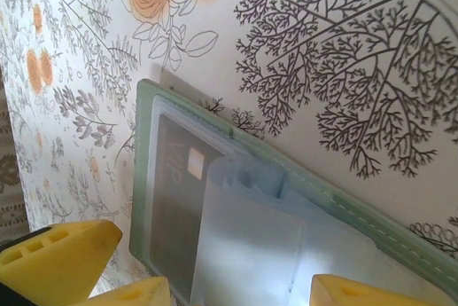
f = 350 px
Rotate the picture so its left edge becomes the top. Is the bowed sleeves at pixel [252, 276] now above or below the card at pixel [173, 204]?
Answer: below
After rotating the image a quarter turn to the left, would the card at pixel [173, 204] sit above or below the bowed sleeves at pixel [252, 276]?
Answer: below
